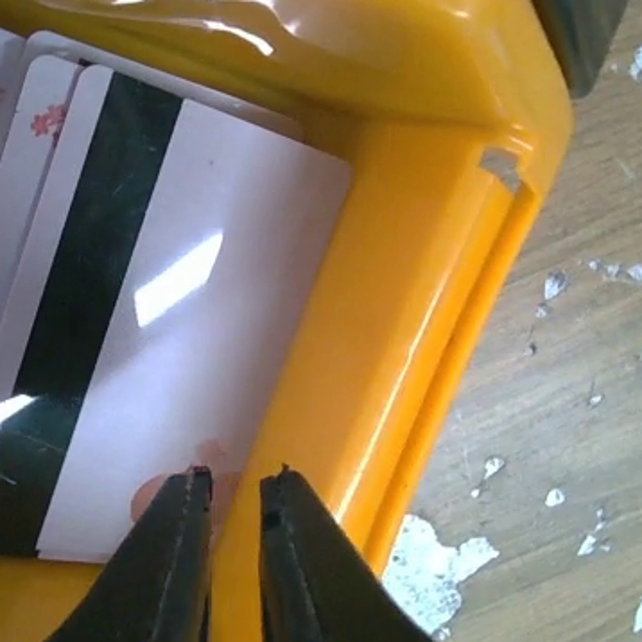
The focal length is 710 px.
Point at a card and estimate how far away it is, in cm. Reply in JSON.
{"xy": [185, 212], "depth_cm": 12.1}
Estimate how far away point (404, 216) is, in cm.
11.2
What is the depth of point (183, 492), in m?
0.085
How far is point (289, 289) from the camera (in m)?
0.129
